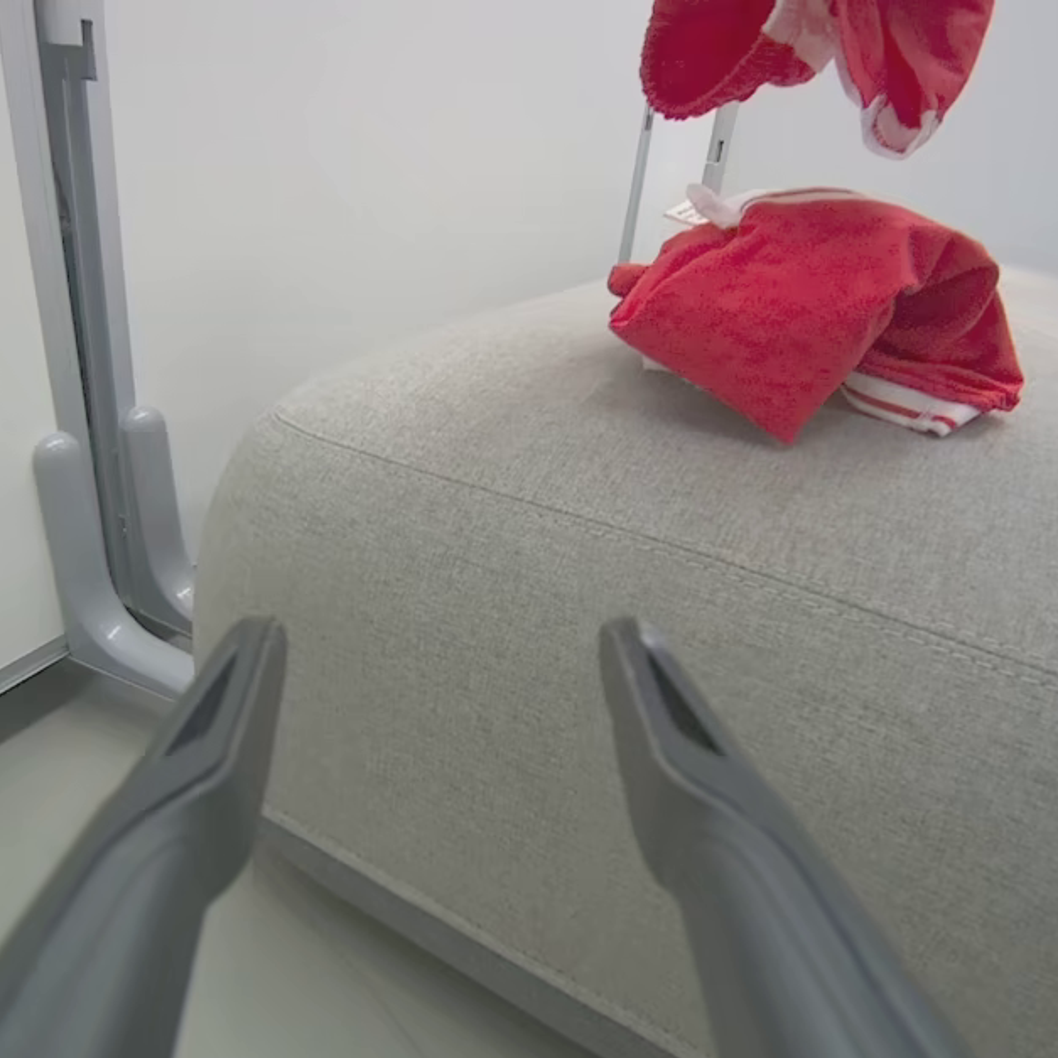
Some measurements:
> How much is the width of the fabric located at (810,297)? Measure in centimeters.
Somewhere near 8.9 cm.
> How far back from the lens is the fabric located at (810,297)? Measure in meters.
0.302 m from the camera.
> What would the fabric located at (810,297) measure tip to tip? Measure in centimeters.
Around 16.1 cm long.
